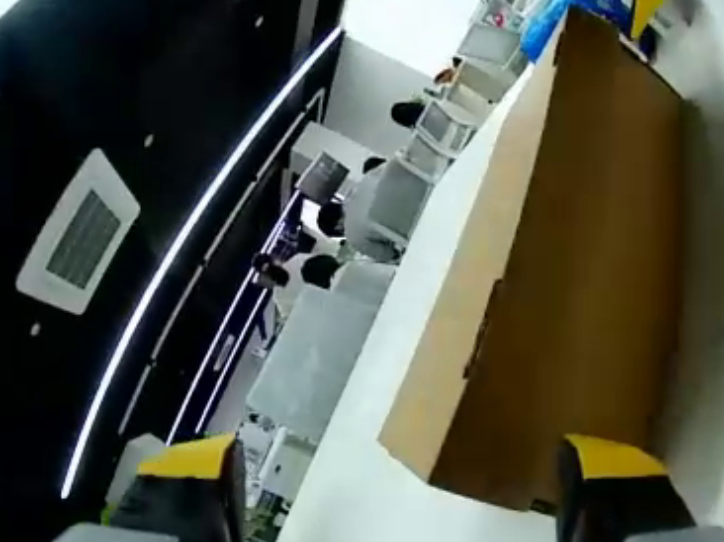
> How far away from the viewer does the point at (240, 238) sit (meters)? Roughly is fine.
5.3 metres
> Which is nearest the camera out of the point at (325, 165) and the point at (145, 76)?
the point at (145, 76)
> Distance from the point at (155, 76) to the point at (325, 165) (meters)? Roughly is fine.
1.9 metres
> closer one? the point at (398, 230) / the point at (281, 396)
the point at (281, 396)
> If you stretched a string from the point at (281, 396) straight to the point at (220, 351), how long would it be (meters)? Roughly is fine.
4.3 metres
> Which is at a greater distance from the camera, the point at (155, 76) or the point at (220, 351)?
the point at (220, 351)
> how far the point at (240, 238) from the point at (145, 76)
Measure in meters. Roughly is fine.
3.1 metres
